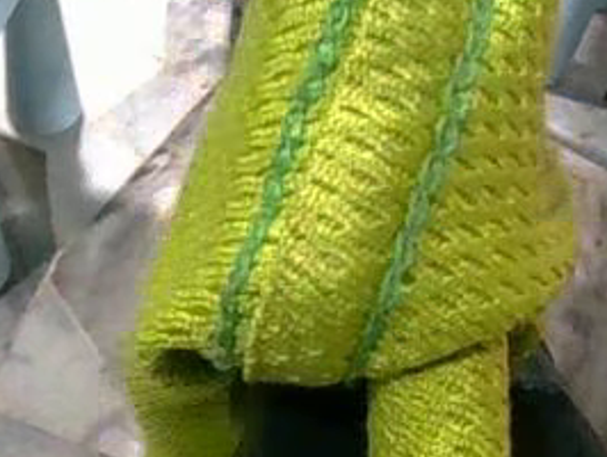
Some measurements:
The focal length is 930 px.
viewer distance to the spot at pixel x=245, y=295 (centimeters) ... 6.3
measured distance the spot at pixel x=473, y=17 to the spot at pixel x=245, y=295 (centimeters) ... 2.5
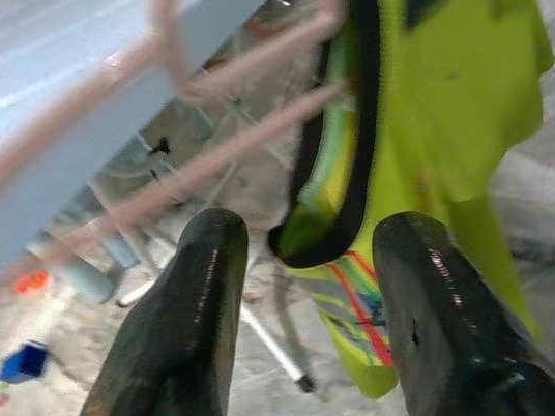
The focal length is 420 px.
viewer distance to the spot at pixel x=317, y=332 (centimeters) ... 95.7
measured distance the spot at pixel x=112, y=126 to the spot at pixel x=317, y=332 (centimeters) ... 77.6
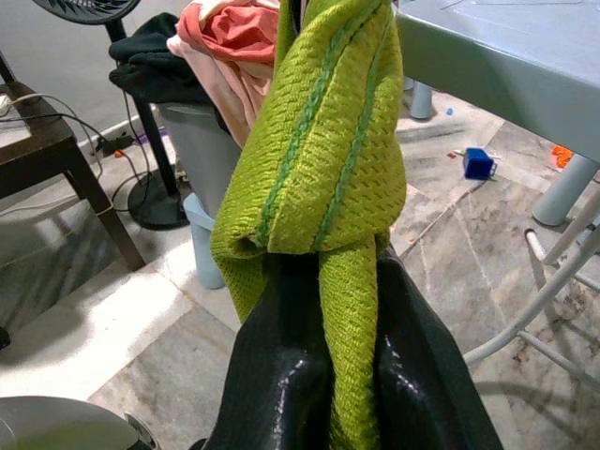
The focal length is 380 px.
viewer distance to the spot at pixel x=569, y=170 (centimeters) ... 101.8
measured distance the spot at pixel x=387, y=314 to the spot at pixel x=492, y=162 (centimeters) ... 133.1
